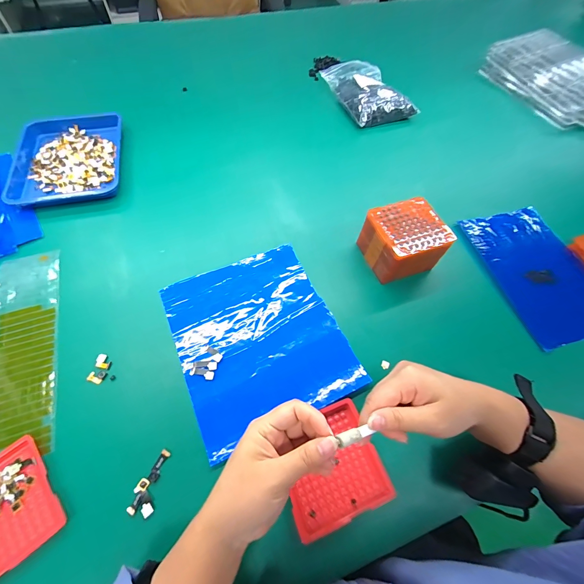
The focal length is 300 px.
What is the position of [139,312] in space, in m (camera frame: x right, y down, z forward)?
(-0.198, 0.026, 0.390)

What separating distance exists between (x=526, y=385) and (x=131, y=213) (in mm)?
578

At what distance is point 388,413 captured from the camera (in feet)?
0.816

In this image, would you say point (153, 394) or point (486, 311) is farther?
point (486, 311)

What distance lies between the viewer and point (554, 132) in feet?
2.056

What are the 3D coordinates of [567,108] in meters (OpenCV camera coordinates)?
(0.551, -0.367, 0.602)

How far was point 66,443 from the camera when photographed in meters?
0.314

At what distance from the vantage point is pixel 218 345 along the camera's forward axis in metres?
0.375

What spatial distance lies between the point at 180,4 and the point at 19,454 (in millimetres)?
1578

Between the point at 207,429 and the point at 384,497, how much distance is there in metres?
0.192

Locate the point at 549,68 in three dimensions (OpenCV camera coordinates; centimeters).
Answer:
(55.0, -47.6, 64.4)

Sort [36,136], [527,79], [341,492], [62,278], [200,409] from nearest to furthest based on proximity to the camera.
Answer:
1. [341,492]
2. [200,409]
3. [62,278]
4. [36,136]
5. [527,79]

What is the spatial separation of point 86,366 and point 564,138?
3.050 feet

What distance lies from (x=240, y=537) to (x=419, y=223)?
0.383 m

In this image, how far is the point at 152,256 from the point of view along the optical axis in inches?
17.33

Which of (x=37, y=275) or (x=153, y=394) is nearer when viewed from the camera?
(x=153, y=394)

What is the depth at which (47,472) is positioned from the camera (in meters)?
0.298

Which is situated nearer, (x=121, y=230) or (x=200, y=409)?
(x=200, y=409)

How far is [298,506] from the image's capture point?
0.289 metres

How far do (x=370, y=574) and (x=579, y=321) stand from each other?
16.13 inches

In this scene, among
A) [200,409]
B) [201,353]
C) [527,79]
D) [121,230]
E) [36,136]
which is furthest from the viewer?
[527,79]

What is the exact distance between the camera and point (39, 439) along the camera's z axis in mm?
311

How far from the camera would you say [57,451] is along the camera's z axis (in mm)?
310
